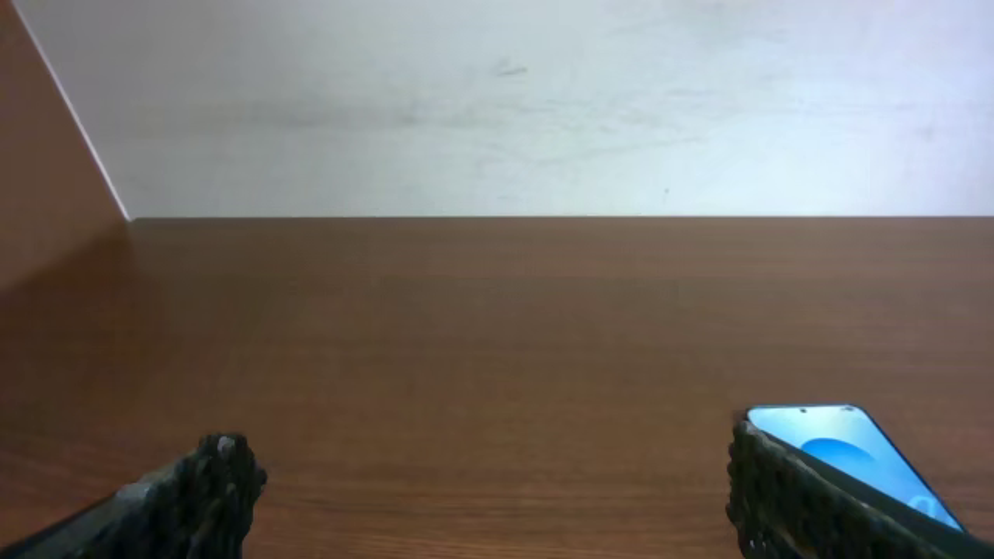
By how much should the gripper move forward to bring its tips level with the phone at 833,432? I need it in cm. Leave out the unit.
16
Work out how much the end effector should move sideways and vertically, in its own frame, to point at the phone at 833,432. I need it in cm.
right: 20, then down: 14
